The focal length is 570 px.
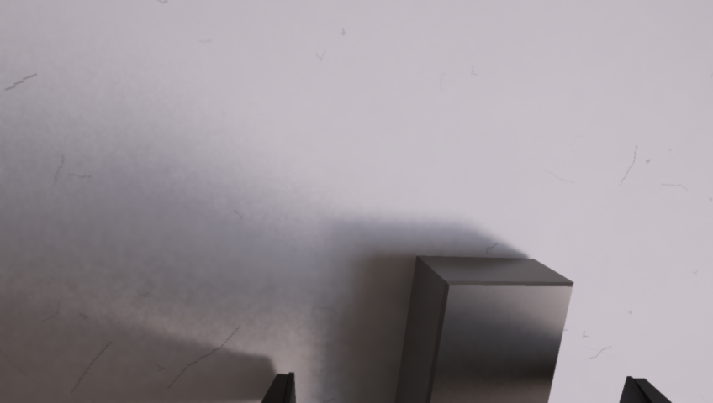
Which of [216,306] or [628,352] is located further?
[628,352]

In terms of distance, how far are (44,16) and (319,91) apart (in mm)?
49

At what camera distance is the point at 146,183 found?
10.8 centimetres

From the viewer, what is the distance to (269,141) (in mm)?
112

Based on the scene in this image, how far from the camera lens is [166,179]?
0.355 ft

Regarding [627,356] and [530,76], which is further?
[627,356]

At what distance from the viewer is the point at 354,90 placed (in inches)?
4.50

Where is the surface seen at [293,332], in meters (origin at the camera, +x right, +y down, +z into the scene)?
(-0.014, 0.028, 0.123)

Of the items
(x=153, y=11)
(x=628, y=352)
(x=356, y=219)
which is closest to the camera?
(x=153, y=11)

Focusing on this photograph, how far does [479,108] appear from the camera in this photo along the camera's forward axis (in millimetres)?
123

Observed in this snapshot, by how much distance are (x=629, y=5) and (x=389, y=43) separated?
57 millimetres

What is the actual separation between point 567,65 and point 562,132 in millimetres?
15

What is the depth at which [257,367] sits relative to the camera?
0.123 metres

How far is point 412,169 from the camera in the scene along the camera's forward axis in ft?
0.400

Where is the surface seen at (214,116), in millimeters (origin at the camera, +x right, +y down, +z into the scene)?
(-27, -16, 108)

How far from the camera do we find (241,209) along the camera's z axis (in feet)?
0.373
